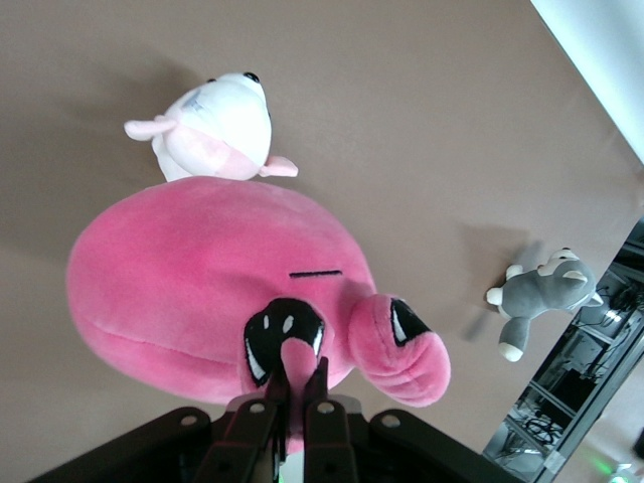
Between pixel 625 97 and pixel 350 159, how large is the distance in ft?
2.164

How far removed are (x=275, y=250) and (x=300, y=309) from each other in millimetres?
46

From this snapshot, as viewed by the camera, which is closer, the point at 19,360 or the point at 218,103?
the point at 218,103

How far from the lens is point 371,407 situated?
0.813 meters

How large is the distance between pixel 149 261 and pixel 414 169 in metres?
0.549

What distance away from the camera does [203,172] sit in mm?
378

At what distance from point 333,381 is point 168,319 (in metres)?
0.085

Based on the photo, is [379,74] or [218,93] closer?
[218,93]

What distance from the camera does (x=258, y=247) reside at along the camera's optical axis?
0.647 ft

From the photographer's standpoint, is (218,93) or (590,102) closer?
(218,93)

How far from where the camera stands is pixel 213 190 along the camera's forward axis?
0.216m

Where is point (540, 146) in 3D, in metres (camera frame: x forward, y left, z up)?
(0.788, -0.439, 0.202)

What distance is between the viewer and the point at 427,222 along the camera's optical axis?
727 millimetres

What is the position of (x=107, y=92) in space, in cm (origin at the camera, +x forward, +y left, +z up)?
(43.5, 24.5, 17.3)

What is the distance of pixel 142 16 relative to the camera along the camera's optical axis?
424mm

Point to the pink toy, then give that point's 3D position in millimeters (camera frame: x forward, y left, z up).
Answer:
[202, 292], at (190, 60, -23)

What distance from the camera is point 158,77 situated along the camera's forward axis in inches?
17.80

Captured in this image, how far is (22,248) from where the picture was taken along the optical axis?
45.5 centimetres
